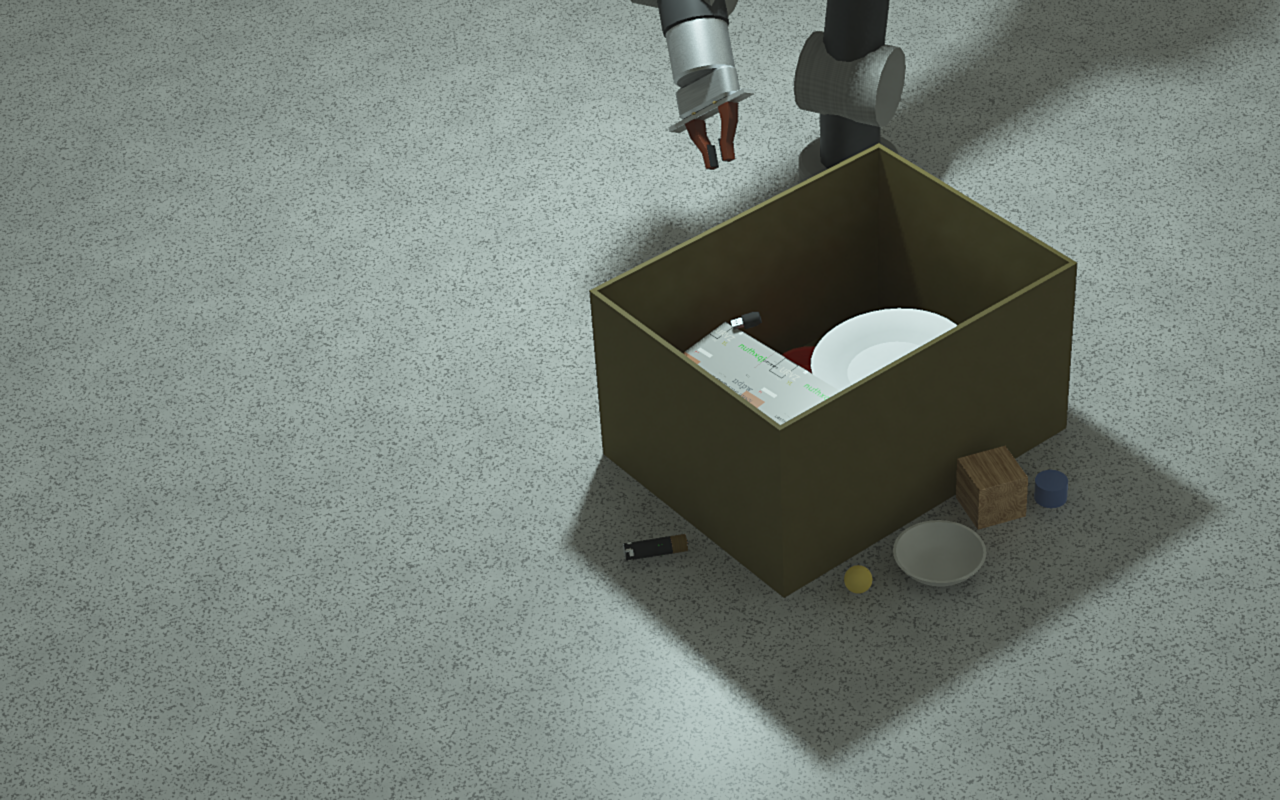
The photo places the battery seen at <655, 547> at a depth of 2.60 m.
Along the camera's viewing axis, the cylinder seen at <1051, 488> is 2.62 m out.
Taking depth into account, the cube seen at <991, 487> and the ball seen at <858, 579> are 0.17 m apart.
